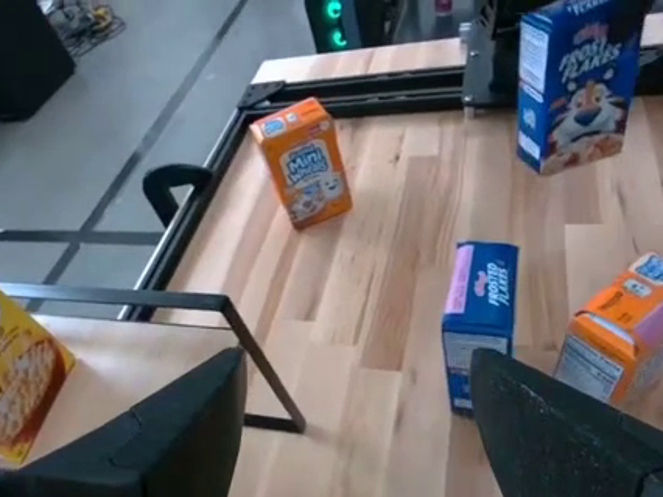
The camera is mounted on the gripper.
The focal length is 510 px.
**depth of the orange box at (293, 133)
[A] 0.835 m
[B] 0.490 m**
[B] 0.490 m

**Does the orange box at (293, 133) measure wider than 0.1 m across?
[A] Yes
[B] No**
[B] No

**Please tell me how long the orange box at (293, 133) is.
[A] 0.129 m
[B] 0.067 m
[C] 0.251 m
[D] 0.489 m**
[A] 0.129 m

